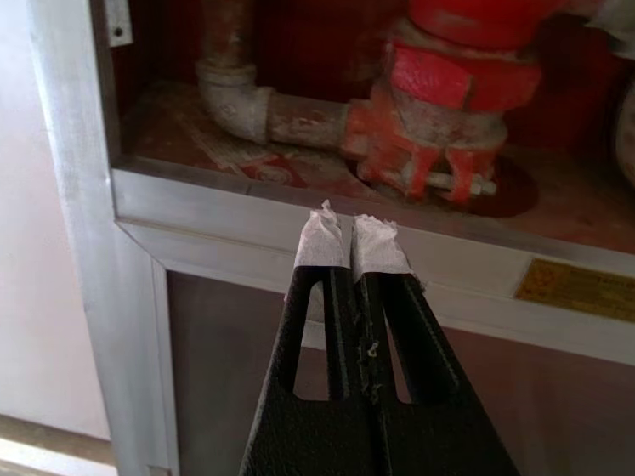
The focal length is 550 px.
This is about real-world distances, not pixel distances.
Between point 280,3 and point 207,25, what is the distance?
76mm

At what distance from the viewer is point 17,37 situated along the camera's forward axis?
1.748 feet

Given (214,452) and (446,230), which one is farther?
(214,452)

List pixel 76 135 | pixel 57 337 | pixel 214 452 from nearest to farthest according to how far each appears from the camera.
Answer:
pixel 76 135 → pixel 214 452 → pixel 57 337

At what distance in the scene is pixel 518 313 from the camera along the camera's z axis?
35.5 cm

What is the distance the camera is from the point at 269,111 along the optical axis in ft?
1.258

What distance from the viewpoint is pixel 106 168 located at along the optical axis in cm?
34.0

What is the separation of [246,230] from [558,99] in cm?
26.1

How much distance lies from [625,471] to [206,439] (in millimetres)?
362

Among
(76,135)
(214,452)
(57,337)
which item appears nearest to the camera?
(76,135)

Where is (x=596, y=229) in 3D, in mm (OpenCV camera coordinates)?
(178, -5, 358)

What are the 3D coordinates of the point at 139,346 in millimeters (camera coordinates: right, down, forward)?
(-146, 89, 445)

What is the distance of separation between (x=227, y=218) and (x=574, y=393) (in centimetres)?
27.5

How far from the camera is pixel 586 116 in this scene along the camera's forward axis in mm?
430

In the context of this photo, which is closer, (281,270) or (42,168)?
(281,270)

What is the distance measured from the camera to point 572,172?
41.8 centimetres

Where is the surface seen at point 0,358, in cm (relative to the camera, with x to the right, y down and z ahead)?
(-51.8, 19.6, 87.3)

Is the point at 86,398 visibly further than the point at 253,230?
Yes

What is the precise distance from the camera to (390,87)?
0.357m

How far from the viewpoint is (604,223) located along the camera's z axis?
364 mm

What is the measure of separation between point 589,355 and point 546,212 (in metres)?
0.101

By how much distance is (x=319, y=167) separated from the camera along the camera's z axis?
39.6 cm

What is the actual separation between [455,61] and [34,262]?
62.2 cm
